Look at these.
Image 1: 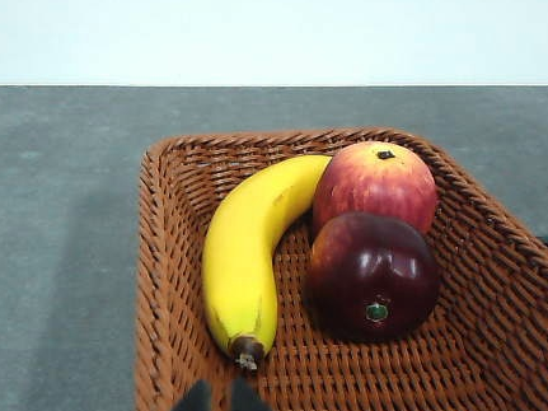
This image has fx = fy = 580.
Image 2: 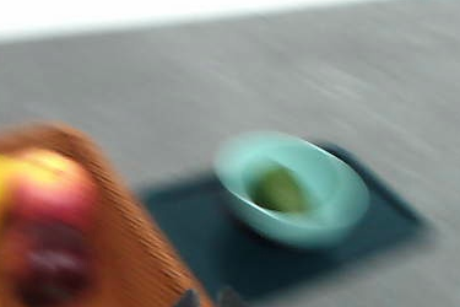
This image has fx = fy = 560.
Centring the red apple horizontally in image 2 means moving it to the right.
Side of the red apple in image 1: right.
